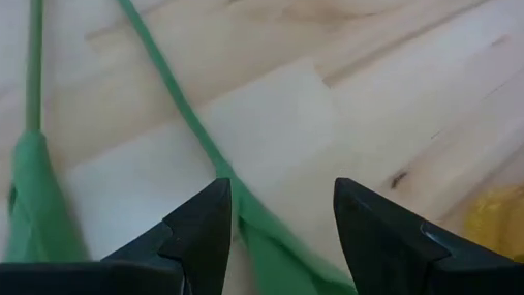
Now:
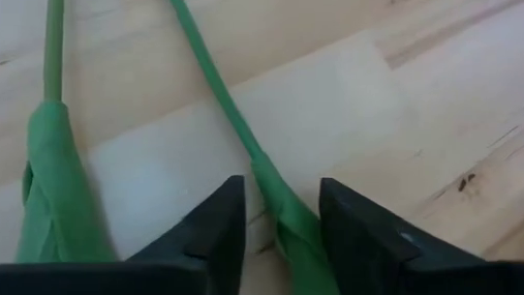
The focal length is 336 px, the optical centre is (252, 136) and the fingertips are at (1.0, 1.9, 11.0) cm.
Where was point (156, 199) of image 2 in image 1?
[128, 210]
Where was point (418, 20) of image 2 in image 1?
[352, 44]
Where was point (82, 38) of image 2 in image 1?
[60, 77]
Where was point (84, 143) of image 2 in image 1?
[61, 166]
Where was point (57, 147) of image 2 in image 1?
[37, 169]
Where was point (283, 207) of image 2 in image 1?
[243, 207]
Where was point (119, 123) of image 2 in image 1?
[93, 147]
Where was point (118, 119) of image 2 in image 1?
[92, 144]
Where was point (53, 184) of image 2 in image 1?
[33, 199]
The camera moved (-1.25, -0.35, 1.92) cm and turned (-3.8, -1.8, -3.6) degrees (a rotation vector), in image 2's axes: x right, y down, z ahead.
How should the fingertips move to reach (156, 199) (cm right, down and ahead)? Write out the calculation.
Same point in image 1: (128, 210)
Lens distortion: small
Without the rotation = (128, 210) rotated by (3.8, 1.8, 3.6) degrees = (138, 179)
Shift in y = 179 - 199 = -20 px
Pixels from centre = 179 - 136 = 43 px
Depth = (focal length * move down - pixels from centre * move ahead) / shift = (336 * (-0.35) - 43 * 1.92) / (-20) = (-117.6 - 82.56) / (-20) = -200.16 / (-20) = 10.0 cm
Right of the camera = (x - centre x) * depth / focal length = (156 - 252) * 10.0 / 336 = -2.9 cm
Down from the camera = (y - centre y) * depth / focal length = (199 - 136) * 10.0 / 336 = 1.9 cm
From the fingertips = (right, down, depth) - fingertips = (-2.9, 1.9, 10.0) - (1.0, 1.9, 11.0) = (-3.9, 0.0, -1.0) cm
Is that point where the fingertips would close? maybe
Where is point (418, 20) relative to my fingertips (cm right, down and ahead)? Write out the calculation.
Same point in image 1: (352, 44)
Lens distortion: small
Without the rotation = (352, 44) rotated by (3.8, 1.8, 3.6) degrees = (372, 26)
Shift in x = 372 - 418 = -46 px
Pixels from centre = 372 - 252 = 120 px
Depth = (focal length * move right - pixels from centre * move ahead) / shift = (336 * (-1.25) - 120 * 1.92) / (-46) = (-420 - 230.4) / (-46) = -650.4 / (-46) = 14.1 cm
Right of the camera = (x - centre x) * depth / focal length = (418 - 252) * 14.1 / 336 = 7.0 cm
Down from the camera = (y - centre y) * depth / focal length = (20 - 136) * 14.1 / 336 = -4.9 cm
From the fingertips = (right, down, depth) - fingertips = (7.0, -4.9, 14.1) - (1.0, 1.9, 11.0) = (6.0, -6.8, 3.1) cm
Is that point where the fingertips would close? no
